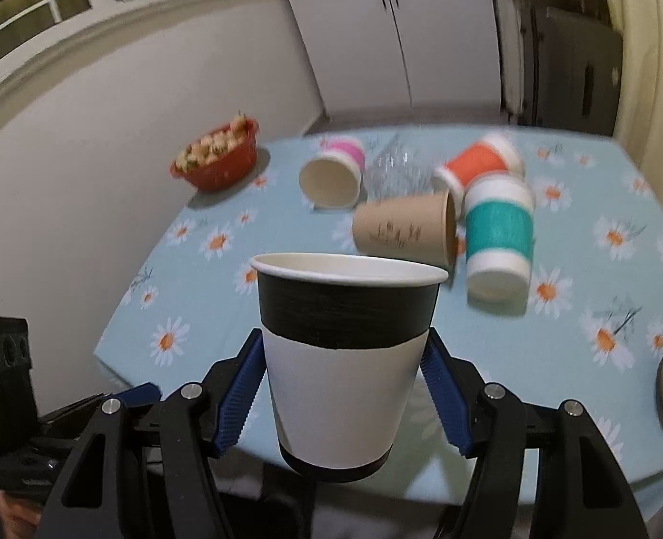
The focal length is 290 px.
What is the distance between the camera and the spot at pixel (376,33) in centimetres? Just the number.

110

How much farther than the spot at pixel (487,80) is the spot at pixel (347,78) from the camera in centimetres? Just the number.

24

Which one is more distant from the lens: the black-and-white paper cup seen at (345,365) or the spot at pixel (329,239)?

spot at pixel (329,239)

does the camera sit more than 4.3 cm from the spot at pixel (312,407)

Yes

